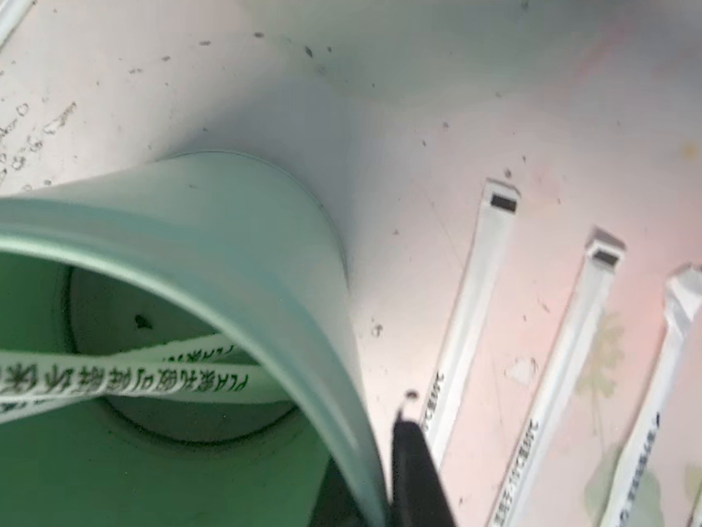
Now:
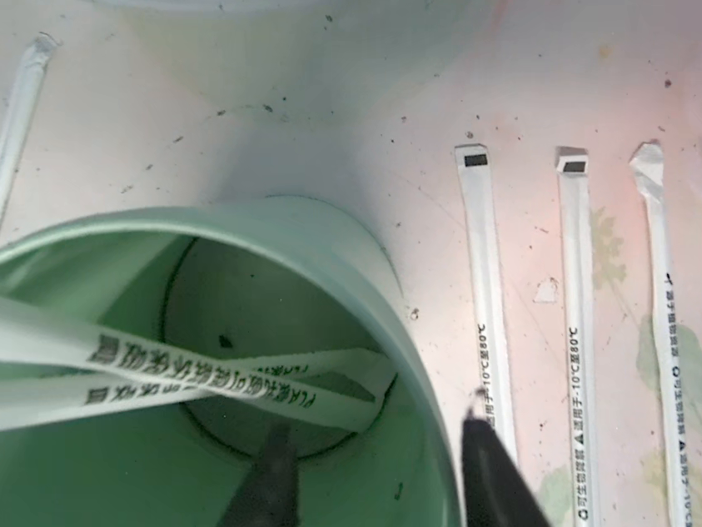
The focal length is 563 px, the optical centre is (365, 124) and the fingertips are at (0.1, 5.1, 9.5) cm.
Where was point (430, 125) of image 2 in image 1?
[470, 144]
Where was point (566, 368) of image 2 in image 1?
[510, 457]
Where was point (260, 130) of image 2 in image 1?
[291, 71]
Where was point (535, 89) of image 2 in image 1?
[598, 156]
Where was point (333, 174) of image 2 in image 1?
[344, 152]
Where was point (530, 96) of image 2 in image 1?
[590, 161]
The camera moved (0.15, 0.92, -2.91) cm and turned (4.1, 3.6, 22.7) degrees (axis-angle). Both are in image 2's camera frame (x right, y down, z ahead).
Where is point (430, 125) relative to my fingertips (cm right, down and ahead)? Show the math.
Match in image 1: (470, 144)
Lens distortion: small
With the camera's turn undone = (470, 144) rotated by (-4.1, -3.6, -22.7) degrees = (442, 148)
Parallax in y = 148 - 125 = 23 px
Pixels from centre = 148 - 124 = 24 px
Depth = (focal length · move down - pixels from centre · move ahead) / parallax = (563 · 0.92 - 24 · (-2.91)) / 23 = (517.96 - (-69.84)) / 23 = 587.8 / 23 = 25.6 cm
Right of the camera = (x - centre x) · depth / focal length = (430 - 365) · 25.6 / 563 = 3.0 cm
Down from the camera = (y - centre y) · depth / focal length = (125 - 124) · 25.6 / 563 = 0.0 cm
From the fingertips = (right, down, depth) - fingertips = (3.0, 0.0, 25.6) - (0.1, 5.1, 9.5) = (2.9, -5.1, 16.1) cm
Between the fingers? no
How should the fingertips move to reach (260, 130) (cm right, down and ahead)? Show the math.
Match in image 1: (291, 71)
Lens distortion: small, but non-square pixels can throw off triangulation
Depth ≈ 25.8 cm
Right of the camera = (x - centre x) · depth / focal length = (260 - 365) · 25.8 / 563 = -4.8 cm
Down from the camera = (y - centre y) · depth / focal length = (130 - 124) · 25.8 / 563 = 0.3 cm
From the fingertips = (right, down, depth) - fingertips = (-4.8, 0.3, 25.8) - (0.1, 5.1, 9.5) = (-4.9, -4.8, 16.3) cm
Between the fingers? no
